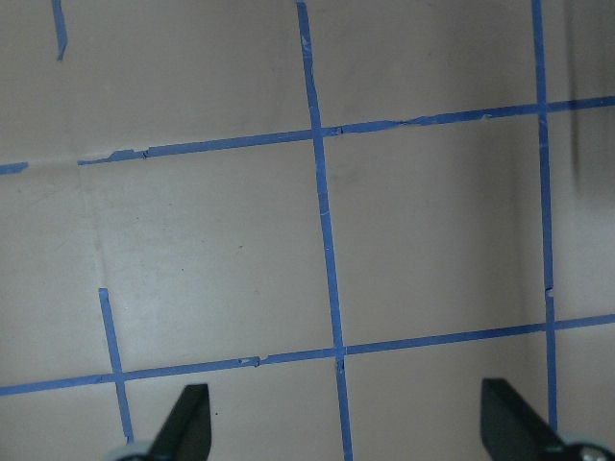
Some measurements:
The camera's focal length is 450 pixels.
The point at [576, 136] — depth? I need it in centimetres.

I'd say 47.2 cm.

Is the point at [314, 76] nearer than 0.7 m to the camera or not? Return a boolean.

True

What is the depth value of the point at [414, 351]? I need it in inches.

Looks like 19.7 in.

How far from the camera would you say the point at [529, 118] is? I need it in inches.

The depth is 18.4 in.

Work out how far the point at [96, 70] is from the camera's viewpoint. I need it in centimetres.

Approximately 45.1 cm.

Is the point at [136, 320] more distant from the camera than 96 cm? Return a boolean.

False

